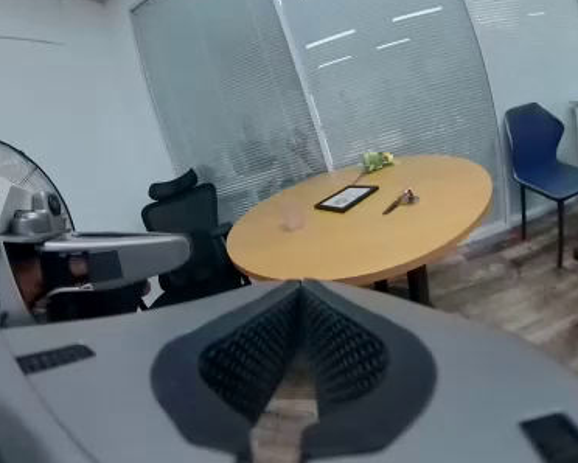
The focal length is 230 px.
Of the spot at <207, 95> and the spot at <156, 173>, which one is farther from the camera? The spot at <156, 173>.
From the camera's viewpoint, is the spot at <153, 227> closer in than the spot at <401, 115>? Nope.
Please tell me the depth of the spot at <488, 246> as seen from the camera. Approx. 1.29 m.
Of the two, the spot at <282, 226> and the spot at <511, 224>, which is closest to the camera? The spot at <282, 226>.
